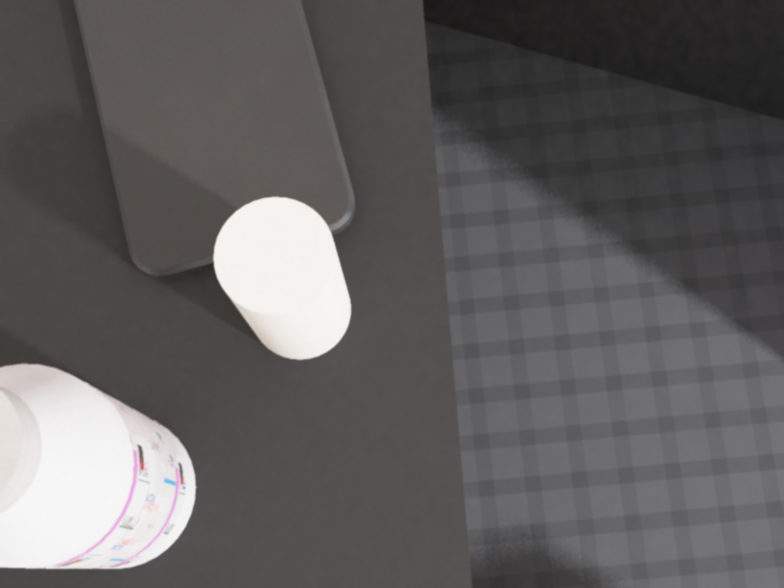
### How far away does the cylinder near (284, 276) sit from the point where this was shot?
A: 34.0 inches B: 56.6 inches C: 12.2 inches D: 20.4 inches
C

### How distant is the cylinder near (284, 276) from the spot at pixel (571, 26)?
A: 12.9 inches B: 3.0 inches C: 6.2 inches
A

### how far the spot at pixel (230, 233) from the spot at pixel (677, 164)
A: 14.1 inches B: 6.7 inches
A

### Depth check: which is nearer the camera, the spot at pixel (189, 392) or the spot at pixel (677, 164)?
A: the spot at pixel (677, 164) B: the spot at pixel (189, 392)
B

### Is the spot at pixel (198, 84) nearer to the camera than the spot at pixel (732, 510), or the other way round?
A: the spot at pixel (198, 84) B: the spot at pixel (732, 510)
A

### Can you tell how far the spot at pixel (230, 233) is from the camera?
A: 4.6 inches B: 2.8 inches C: 12.4 inches D: 7.6 inches
C

